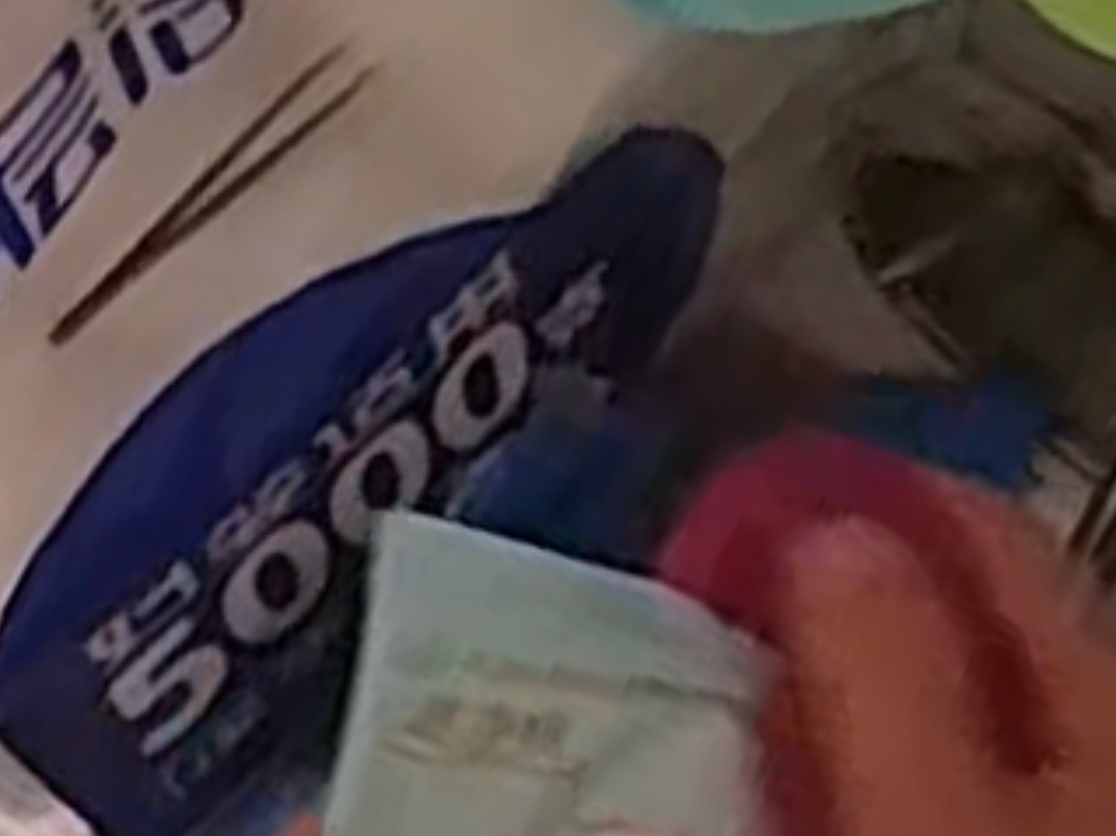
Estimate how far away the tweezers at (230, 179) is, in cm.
54.9
